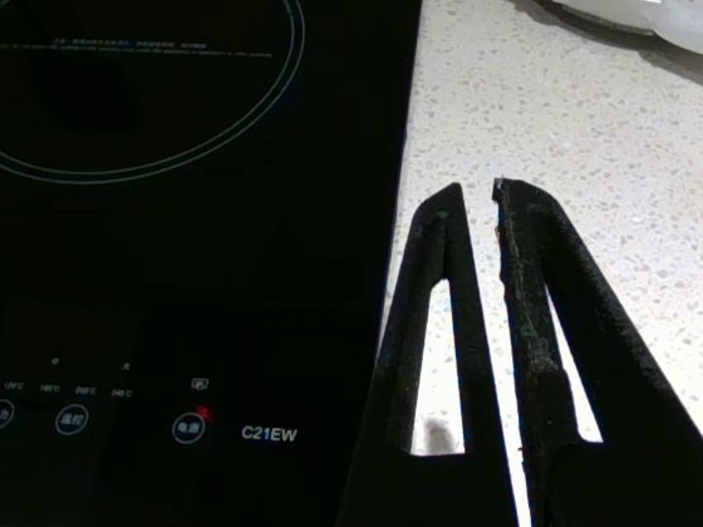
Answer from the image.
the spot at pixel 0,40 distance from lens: 17.7in
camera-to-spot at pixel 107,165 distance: 15.5in
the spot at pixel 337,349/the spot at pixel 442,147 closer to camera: the spot at pixel 337,349
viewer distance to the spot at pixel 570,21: 16.8in
